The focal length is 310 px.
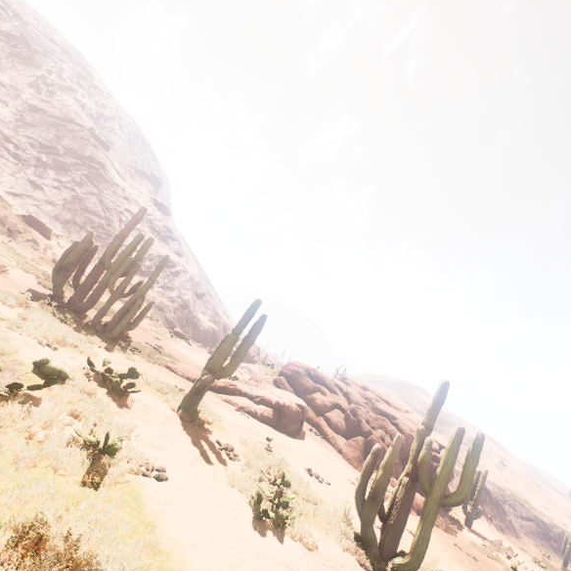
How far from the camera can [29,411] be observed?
429 centimetres

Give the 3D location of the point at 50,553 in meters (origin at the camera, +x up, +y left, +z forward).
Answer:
(-1.93, 1.69, 2.27)

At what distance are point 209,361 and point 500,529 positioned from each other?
31794 mm

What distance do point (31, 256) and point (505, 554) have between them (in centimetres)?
3330

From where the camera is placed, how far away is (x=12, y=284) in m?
12.0

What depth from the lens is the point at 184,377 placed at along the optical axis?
12978mm

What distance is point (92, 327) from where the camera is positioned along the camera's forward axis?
12174 millimetres

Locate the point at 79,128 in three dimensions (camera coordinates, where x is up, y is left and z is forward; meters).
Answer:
(26.90, 35.24, 54.45)

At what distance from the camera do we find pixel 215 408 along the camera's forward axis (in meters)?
10.8

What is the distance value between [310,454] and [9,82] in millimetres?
73563

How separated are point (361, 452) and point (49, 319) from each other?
14.8 metres

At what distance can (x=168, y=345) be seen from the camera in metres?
20.8

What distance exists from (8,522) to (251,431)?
867 cm

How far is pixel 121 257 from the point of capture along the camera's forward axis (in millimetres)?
14040

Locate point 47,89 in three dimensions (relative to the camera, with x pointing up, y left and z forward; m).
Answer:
(36.21, 43.93, 58.81)

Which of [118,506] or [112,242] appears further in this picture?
[112,242]

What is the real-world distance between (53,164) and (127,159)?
30181 millimetres

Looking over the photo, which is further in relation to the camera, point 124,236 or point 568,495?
point 568,495

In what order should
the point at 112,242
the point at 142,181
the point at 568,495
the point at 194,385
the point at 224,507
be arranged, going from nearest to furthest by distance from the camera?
the point at 224,507 → the point at 194,385 → the point at 112,242 → the point at 142,181 → the point at 568,495

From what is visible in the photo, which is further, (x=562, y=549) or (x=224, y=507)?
(x=562, y=549)

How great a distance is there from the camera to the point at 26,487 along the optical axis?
2.98m

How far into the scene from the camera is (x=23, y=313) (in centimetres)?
804

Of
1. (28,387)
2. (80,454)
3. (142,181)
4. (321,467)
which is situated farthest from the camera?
(142,181)
